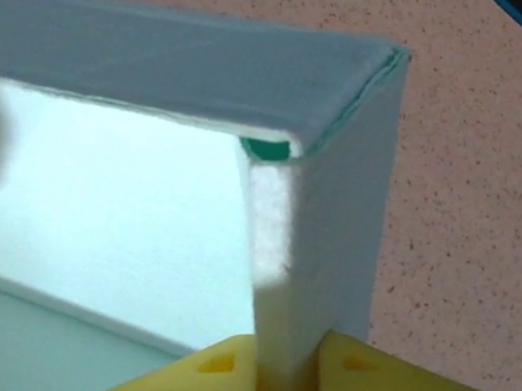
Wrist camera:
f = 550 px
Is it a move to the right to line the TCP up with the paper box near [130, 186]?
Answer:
No.
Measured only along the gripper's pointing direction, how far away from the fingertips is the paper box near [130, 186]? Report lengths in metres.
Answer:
~0.049 m.
